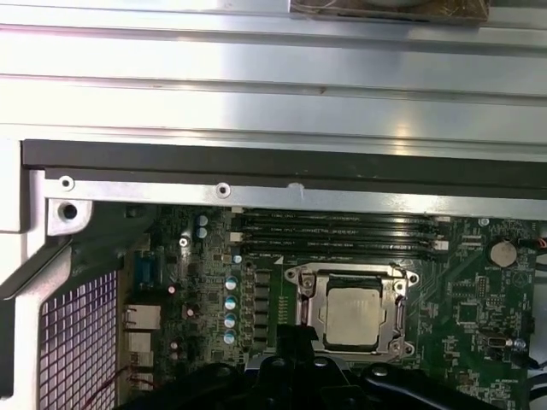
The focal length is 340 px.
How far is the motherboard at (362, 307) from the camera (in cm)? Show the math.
Real size ≈ 30.7 cm
Edge pixels: (129, 298), (530, 315)
Size in the image = √((530 − 129)² + (315 − 298)²) = 401 px
Distance = focal length × real size ÷ size in the image = 340 × 30.7 ÷ 401 = 26.0 cm
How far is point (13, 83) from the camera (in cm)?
27.0
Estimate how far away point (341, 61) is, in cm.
28.1
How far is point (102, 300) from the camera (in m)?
0.21
